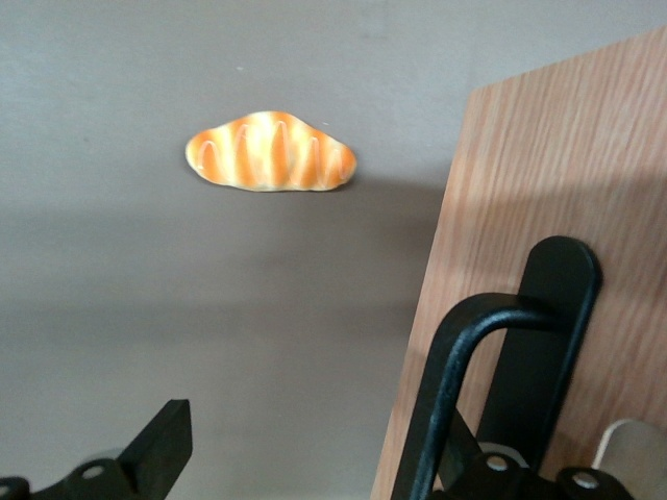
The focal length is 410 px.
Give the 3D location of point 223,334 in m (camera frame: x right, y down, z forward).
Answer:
(-0.106, 0.074, 0.377)

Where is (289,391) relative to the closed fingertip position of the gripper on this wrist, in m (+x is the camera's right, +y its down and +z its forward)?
(-0.035, 0.082, 0.238)

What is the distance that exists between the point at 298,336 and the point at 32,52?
1.021ft

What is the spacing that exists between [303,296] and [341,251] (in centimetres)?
5.5

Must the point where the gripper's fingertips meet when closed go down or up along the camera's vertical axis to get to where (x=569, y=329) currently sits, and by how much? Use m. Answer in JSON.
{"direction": "up", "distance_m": 0.029}

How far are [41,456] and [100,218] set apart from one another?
235 millimetres

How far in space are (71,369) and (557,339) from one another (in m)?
0.393

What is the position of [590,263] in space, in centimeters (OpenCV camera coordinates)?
(8.0, 0.2, 12.6)

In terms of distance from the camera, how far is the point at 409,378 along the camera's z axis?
20.7 cm

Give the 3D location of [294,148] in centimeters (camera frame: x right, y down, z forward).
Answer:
(-3.3, -8.4, 31.5)

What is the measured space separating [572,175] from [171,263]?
0.314m

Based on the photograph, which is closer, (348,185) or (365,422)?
(348,185)

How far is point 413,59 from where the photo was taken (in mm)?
349

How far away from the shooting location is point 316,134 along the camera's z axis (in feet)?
1.063

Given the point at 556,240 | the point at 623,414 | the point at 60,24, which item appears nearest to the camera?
the point at 623,414

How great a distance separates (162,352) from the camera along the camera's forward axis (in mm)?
371

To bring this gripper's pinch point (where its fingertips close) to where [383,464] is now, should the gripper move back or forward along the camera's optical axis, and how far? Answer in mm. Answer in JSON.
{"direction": "forward", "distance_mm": 50}

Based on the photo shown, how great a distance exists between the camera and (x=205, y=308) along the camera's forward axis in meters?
0.368

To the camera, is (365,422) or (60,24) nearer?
(60,24)

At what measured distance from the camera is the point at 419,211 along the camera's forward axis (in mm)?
382

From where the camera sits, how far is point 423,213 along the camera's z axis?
0.383 meters

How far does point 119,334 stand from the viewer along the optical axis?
361 mm

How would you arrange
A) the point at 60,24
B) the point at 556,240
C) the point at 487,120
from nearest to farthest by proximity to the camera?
the point at 556,240 → the point at 487,120 → the point at 60,24

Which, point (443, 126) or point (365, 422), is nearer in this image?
point (443, 126)

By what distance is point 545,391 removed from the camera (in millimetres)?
133

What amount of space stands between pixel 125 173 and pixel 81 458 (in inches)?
10.83

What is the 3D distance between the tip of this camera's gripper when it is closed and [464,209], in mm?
107
